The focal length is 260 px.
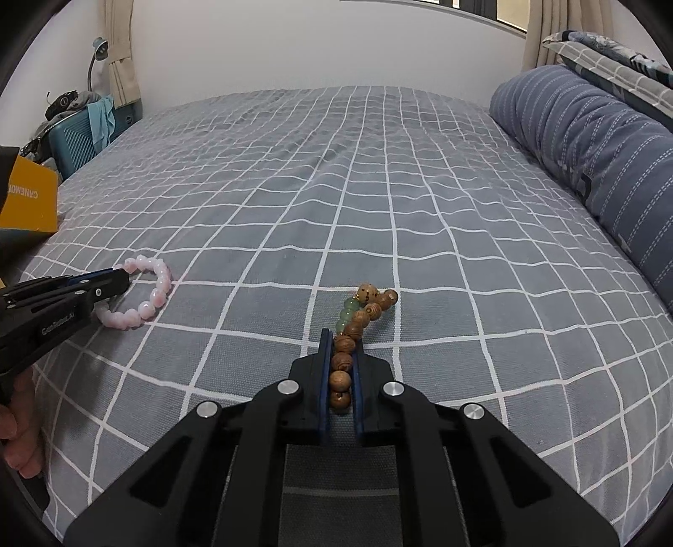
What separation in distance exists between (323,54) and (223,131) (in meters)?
0.497

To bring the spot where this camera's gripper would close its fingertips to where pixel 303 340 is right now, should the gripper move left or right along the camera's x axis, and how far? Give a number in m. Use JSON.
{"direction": "left", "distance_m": 0.022}

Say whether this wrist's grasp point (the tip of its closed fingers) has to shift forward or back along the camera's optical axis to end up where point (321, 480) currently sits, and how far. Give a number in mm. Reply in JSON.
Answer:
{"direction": "back", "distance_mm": 52}

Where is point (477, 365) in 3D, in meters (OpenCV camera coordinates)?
(0.068, 0.047, 0.114)

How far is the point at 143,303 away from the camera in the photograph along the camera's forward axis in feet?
0.434

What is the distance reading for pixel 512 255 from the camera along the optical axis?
0.187 metres

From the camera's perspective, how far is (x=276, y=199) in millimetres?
250

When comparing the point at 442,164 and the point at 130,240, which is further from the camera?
the point at 442,164

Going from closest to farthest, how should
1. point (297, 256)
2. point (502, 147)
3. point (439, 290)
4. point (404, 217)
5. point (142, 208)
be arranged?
point (439, 290) → point (297, 256) → point (404, 217) → point (142, 208) → point (502, 147)

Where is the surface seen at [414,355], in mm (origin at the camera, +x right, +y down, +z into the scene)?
(35, 40, 121)

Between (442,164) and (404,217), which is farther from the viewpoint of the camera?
(442,164)

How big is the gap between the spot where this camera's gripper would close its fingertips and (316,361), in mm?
38

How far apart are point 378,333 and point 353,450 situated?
61 mm

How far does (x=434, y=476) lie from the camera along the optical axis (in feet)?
0.134

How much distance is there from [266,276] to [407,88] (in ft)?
2.981

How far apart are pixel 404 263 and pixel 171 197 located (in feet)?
0.952

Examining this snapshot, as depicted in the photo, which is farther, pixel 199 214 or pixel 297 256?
pixel 199 214

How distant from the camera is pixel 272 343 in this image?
0.407 ft

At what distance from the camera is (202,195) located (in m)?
0.264

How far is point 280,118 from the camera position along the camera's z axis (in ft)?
1.872

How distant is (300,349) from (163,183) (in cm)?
36.3

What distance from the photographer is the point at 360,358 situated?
9.6cm

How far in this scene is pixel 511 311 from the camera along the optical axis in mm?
141

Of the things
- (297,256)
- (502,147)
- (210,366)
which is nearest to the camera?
(210,366)

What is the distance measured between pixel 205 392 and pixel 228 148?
456 mm

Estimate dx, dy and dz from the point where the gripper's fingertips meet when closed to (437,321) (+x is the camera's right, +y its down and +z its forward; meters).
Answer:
(0.051, -0.010, 0.008)

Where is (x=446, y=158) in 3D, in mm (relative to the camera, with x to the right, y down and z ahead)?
(171, -194, 380)
